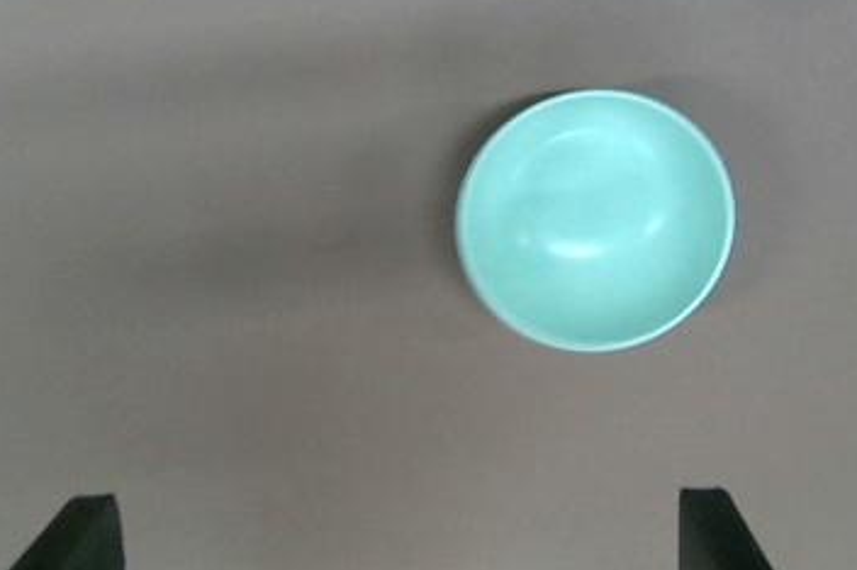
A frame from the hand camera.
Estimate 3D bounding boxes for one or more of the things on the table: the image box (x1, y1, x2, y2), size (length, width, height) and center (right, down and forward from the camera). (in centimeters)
mint green bowl: [455, 90, 735, 353]; [13.8, 13.1, 3.4]; [8.6, -3.5, 49.8] cm

